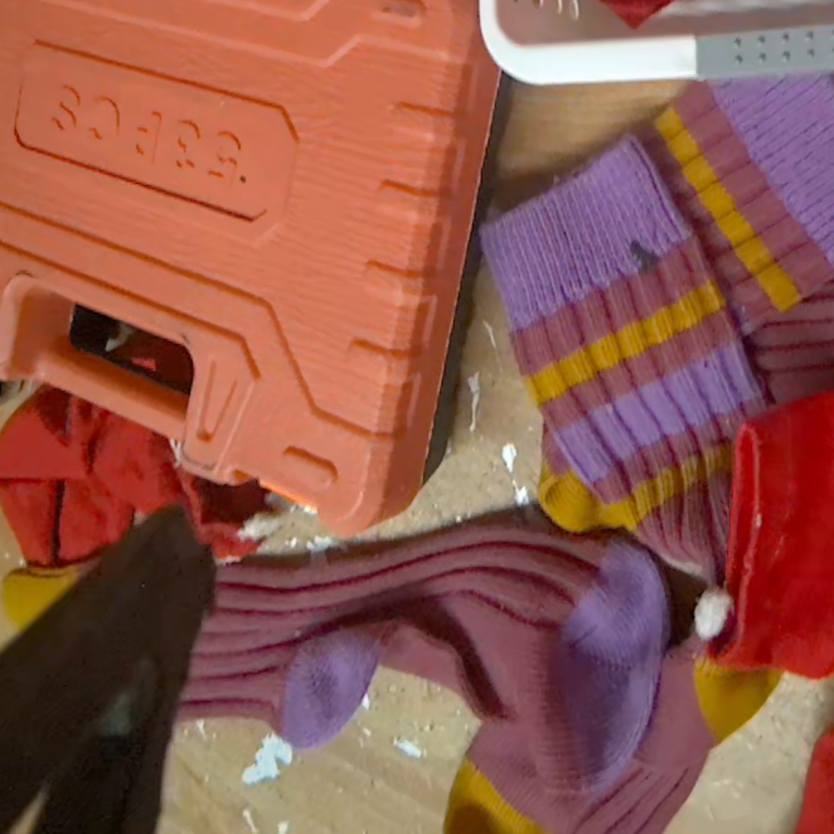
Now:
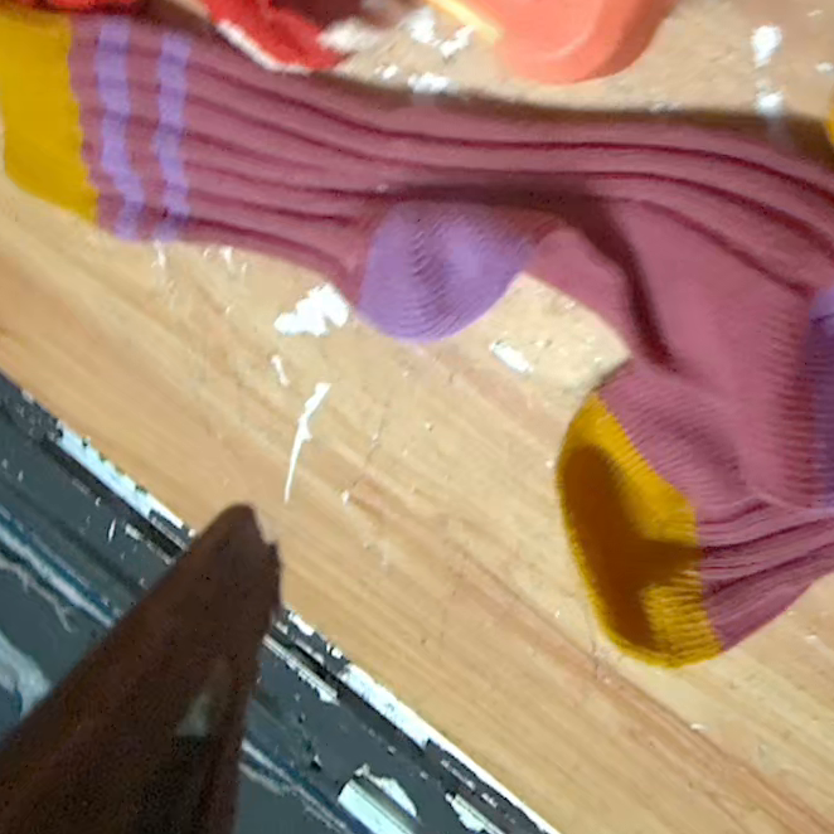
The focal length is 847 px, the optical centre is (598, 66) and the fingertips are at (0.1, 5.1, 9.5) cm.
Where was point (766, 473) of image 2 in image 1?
[547, 771]
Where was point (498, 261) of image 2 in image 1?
[361, 665]
